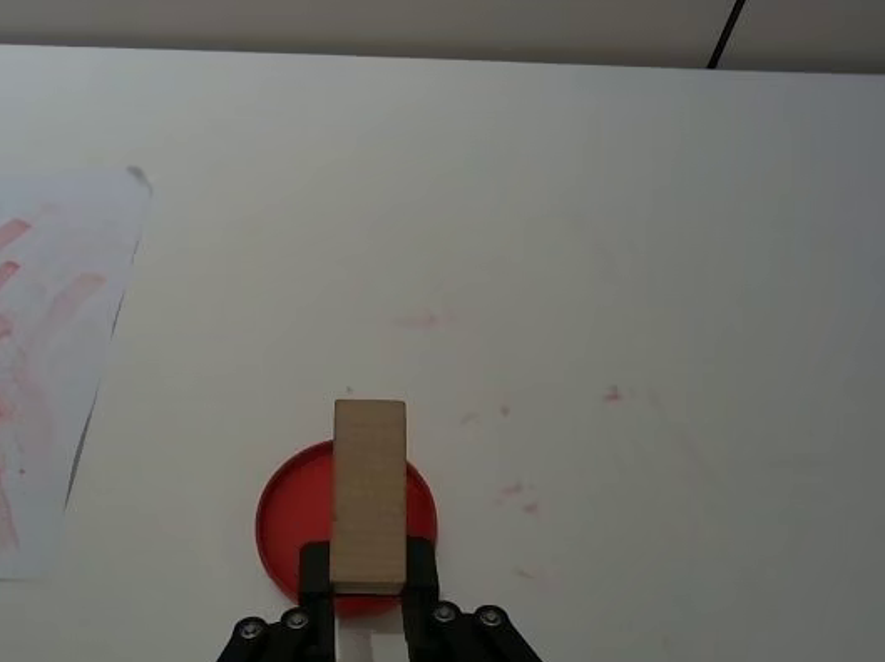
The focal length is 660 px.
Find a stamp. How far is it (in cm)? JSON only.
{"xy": [367, 493], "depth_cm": 16.3}
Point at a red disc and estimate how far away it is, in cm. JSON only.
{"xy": [280, 529], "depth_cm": 23.1}
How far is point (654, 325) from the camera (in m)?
0.275
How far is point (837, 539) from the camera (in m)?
0.237
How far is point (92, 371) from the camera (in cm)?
27.4
